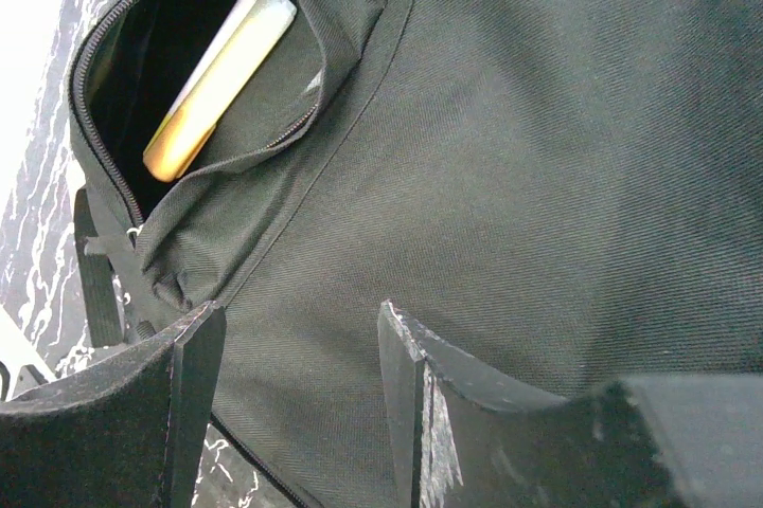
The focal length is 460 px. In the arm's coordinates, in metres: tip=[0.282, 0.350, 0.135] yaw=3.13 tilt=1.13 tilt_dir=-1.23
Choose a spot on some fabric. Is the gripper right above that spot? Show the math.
Fabric: at (517, 184)
Spot straight below the gripper: (380, 314)
Offset right in the image ≈ 0.057 m
Offset up in the image ≈ 0.046 m
Image right, in the arm's axes = (cos(yaw), sin(yaw)) = (cos(3.13), sin(3.13)) = (-1.000, 0.012)
Image up, in the arm's axes = (-sin(yaw), cos(yaw)) = (-0.012, -1.000)
Move = offset right × image right + offset up × image up = 0.057 × (-1.000, 0.012) + 0.046 × (-0.012, -1.000) = (-0.058, -0.045) m
Goal = tip + move = (0.282, 0.350) + (-0.058, -0.045) = (0.224, 0.305) m
Length of the move = √((-0.058)² + (-0.045)²) = 0.073 m
Lined up (within 0.02 m)? 0.073 ≥ 0.02, so no
